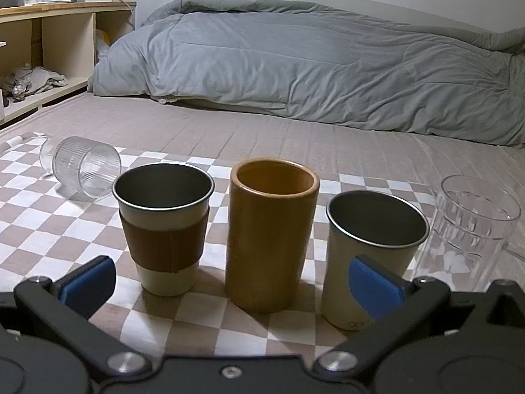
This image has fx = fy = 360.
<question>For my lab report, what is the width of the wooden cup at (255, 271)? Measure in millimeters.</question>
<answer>64 millimeters, roughly.</answer>
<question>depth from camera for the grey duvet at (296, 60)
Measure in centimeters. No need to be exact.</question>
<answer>Roughly 110 centimeters from the viewpoint.</answer>
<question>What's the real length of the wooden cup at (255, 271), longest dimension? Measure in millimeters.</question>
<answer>About 134 millimeters.</answer>
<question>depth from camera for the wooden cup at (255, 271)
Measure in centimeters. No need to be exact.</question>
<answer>Roughly 28 centimeters.</answer>
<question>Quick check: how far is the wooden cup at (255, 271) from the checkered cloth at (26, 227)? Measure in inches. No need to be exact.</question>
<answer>Just about 11 inches.</answer>
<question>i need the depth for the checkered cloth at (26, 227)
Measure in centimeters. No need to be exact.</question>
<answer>38 centimeters from the camera.</answer>
